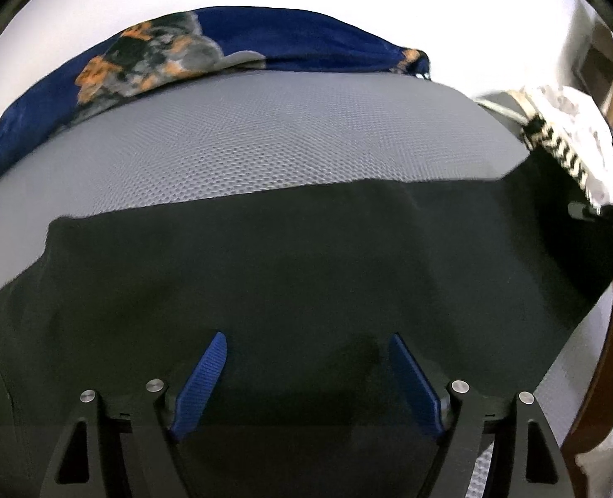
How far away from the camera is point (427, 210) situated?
17.6 centimetres

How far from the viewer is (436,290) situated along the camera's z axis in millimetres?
138

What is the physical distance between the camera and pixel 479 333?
0.124m

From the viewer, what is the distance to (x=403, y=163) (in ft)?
0.742

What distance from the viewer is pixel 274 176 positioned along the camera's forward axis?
0.630 ft

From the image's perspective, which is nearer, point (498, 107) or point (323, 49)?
point (323, 49)

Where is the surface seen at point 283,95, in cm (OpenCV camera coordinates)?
(-2.7, -18.9, 27.4)

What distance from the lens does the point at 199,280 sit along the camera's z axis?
12.8 centimetres

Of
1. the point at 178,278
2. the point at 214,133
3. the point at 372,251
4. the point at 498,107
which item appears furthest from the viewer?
the point at 498,107

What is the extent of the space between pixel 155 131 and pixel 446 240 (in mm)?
290

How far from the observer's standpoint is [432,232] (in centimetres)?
16.4

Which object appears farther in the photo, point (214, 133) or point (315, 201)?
point (214, 133)

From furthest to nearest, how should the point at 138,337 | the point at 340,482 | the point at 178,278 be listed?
the point at 178,278
the point at 138,337
the point at 340,482

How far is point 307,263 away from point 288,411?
0.078 meters

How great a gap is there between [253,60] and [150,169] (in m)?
0.241

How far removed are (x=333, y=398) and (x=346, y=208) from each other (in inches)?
4.51

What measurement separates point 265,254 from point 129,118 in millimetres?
279

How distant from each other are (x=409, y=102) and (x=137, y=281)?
401 mm

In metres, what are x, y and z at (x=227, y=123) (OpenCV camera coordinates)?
(-0.079, -0.128, 0.229)

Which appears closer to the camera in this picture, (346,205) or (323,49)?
(346,205)

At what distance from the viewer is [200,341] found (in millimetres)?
111

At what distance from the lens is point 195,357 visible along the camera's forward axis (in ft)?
0.281

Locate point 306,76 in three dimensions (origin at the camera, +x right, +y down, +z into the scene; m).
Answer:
(0.000, -0.260, 0.323)
